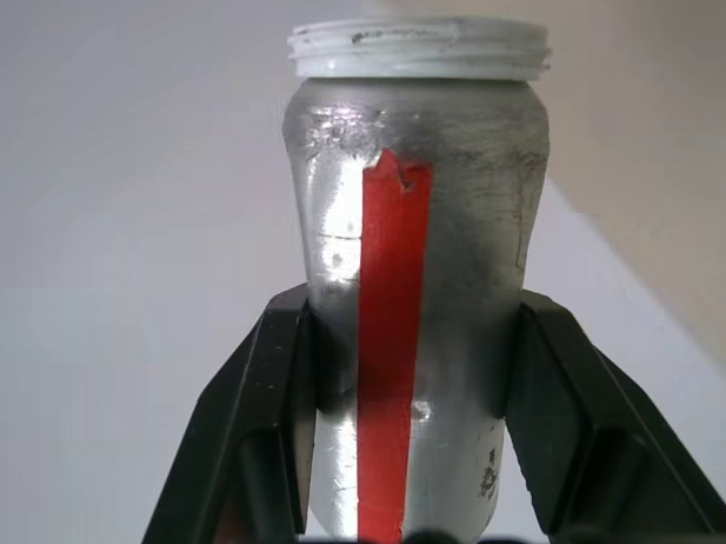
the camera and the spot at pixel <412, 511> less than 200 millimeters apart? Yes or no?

yes

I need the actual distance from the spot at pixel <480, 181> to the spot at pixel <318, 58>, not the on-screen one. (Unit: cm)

about 2.9 centimeters

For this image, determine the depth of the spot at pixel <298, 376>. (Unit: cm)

about 7.1 centimeters

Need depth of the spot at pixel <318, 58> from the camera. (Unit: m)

about 0.067 meters

